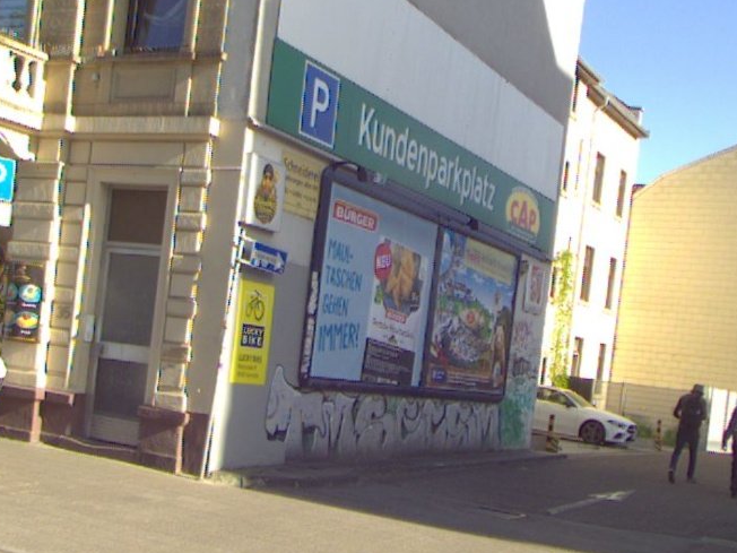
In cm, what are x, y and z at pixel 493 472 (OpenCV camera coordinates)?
(208, 315, 1854)

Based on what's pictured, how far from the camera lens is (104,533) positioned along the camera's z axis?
932 centimetres

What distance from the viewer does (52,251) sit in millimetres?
14309

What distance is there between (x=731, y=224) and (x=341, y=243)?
33474 millimetres

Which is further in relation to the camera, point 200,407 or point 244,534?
point 200,407

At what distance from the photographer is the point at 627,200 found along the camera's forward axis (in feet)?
154

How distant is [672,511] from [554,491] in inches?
71.6

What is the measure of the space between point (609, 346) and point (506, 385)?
2587cm

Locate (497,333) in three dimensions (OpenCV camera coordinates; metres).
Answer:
(2.41, 1.03, 21.01)

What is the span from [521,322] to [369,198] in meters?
7.16

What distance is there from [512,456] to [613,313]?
25.9 meters

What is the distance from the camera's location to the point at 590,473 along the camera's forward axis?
20.5 metres

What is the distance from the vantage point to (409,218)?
17.3m

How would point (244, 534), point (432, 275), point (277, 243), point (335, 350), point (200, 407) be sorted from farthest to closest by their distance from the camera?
point (432, 275) → point (335, 350) → point (277, 243) → point (200, 407) → point (244, 534)

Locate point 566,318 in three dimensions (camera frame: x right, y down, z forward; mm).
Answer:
(6766, 1429, 38844)

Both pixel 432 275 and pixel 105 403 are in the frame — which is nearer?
pixel 105 403

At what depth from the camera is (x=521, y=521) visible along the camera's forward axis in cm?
1316

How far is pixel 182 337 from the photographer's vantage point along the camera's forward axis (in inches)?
527

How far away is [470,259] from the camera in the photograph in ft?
64.0

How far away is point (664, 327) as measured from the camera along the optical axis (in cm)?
4620

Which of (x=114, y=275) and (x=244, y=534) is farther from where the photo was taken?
(x=114, y=275)

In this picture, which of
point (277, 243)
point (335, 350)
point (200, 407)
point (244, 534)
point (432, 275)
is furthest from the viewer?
point (432, 275)

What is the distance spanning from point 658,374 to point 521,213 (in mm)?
26431
